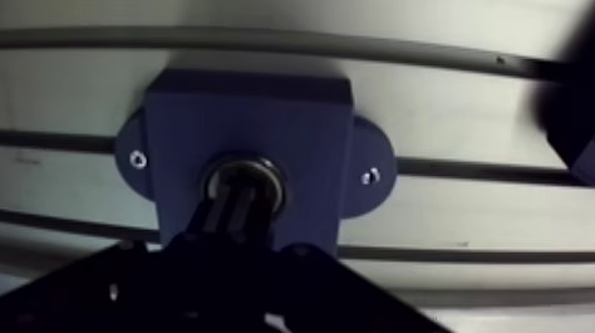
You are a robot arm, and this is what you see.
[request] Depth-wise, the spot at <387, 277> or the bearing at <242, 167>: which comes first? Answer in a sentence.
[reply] Of the spot at <387, 277> and the bearing at <242, 167>, the camera is closer to the bearing at <242, 167>.
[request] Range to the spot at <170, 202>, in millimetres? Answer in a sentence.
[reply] The estimated depth of the spot at <170, 202> from the camera is 186 millimetres.
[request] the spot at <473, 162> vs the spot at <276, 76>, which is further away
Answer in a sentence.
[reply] Measured from the camera, the farther of the spot at <473, 162> and the spot at <276, 76> is the spot at <473, 162>.
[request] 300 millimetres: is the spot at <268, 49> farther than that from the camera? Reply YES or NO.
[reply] NO
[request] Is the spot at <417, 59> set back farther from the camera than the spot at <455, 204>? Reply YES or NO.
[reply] NO
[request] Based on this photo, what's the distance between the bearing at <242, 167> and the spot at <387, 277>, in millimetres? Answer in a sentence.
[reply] The vector from the bearing at <242, 167> to the spot at <387, 277> has a length of 107 millimetres.
